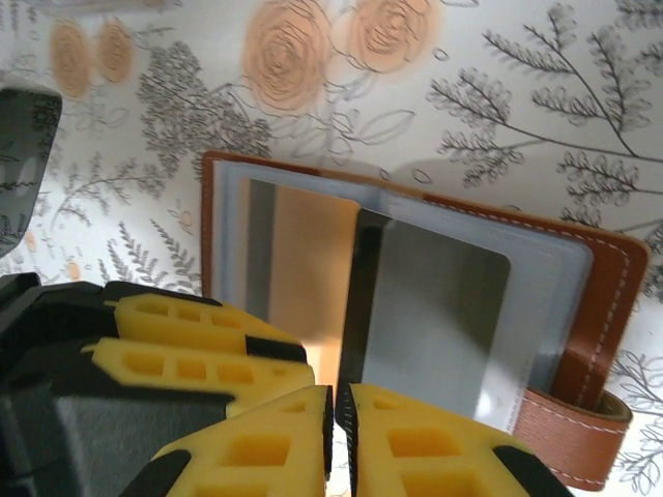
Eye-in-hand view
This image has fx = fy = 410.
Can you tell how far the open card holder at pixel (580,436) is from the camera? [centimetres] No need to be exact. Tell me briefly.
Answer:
Approximately 10 centimeters.
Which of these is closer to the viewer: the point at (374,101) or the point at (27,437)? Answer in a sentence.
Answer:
That would be the point at (27,437).
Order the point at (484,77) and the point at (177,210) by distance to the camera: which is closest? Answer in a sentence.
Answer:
The point at (484,77) is closest.
